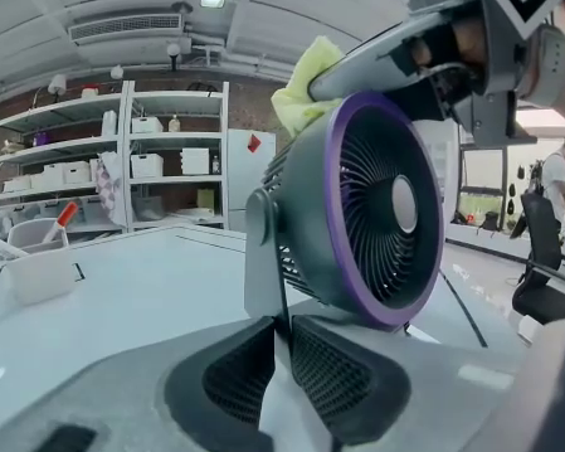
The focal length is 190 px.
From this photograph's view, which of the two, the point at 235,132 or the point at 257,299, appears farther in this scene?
the point at 235,132

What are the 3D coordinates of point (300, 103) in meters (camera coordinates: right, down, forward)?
(0.014, -0.098, 0.136)

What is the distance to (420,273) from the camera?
14.1 cm

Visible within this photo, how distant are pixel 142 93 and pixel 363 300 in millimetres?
2299

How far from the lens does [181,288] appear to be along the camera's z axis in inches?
9.00

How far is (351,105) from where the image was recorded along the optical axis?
9.0cm

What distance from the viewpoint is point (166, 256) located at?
1.098 ft

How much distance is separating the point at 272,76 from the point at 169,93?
146.9 centimetres

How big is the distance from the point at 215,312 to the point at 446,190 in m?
4.012

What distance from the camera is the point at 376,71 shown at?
0.297 ft

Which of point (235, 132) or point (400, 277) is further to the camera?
point (235, 132)

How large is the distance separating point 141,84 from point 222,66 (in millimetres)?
1089

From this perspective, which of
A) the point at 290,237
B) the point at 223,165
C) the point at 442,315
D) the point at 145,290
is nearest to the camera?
the point at 290,237

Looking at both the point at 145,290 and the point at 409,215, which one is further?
the point at 145,290

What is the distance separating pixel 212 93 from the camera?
5.246 feet

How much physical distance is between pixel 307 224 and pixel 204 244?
1.243 feet

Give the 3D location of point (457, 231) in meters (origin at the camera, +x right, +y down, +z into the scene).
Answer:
(3.265, 0.108, 2.802)

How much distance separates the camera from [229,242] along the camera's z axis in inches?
17.36

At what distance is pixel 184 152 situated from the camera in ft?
5.390

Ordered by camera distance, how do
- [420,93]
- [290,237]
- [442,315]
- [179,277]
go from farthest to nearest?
[179,277]
[442,315]
[420,93]
[290,237]

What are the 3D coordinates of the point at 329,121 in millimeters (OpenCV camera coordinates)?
(22, -50, 83)

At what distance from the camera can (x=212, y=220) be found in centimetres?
184.2

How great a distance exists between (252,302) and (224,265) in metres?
0.190
